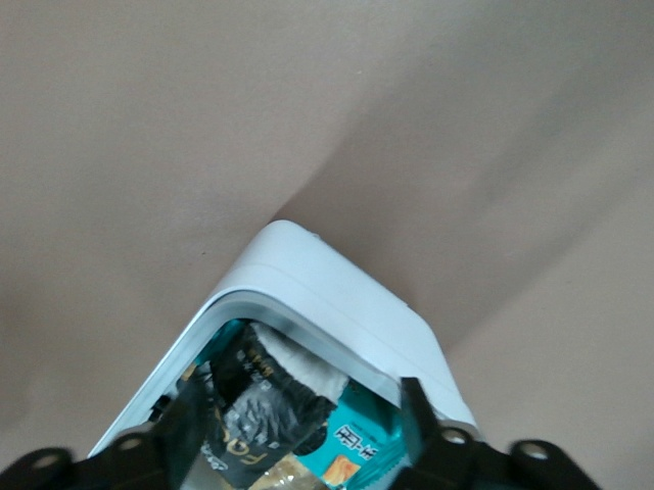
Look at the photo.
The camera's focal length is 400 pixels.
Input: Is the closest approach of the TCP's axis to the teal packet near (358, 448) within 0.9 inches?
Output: no
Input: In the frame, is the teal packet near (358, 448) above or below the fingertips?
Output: below
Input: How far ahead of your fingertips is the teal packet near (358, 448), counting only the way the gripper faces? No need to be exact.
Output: 2 centimetres
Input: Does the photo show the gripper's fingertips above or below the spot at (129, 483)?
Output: above
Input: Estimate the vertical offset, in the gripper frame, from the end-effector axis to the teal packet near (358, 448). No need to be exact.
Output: 4 centimetres down
